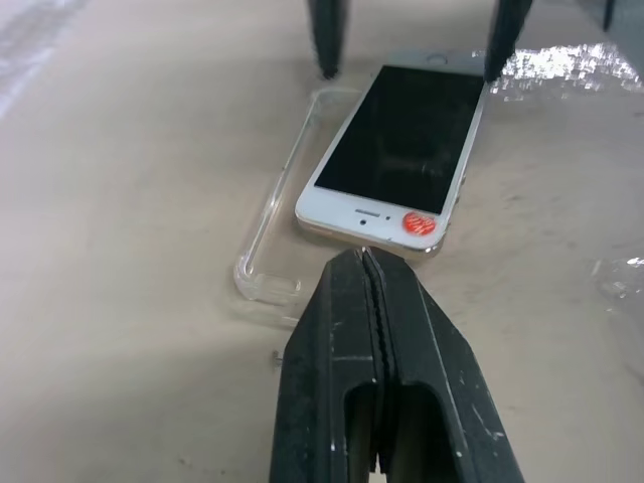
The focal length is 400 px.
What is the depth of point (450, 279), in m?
0.140
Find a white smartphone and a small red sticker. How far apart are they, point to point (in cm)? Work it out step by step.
White smartphone: pixel (383, 186), depth ≈ 15.0 cm
Small red sticker: pixel (419, 225), depth ≈ 13.8 cm
Offset in the image plane ≈ 1.8 cm
Depth offset = 15.0 − 13.8 = 1.2 cm
Total distance = √(offset in the image plane² + depth offset²) = √(1.8² + 1.2²) = 2.2 cm
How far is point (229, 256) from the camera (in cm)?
15.2
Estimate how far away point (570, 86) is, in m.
0.193
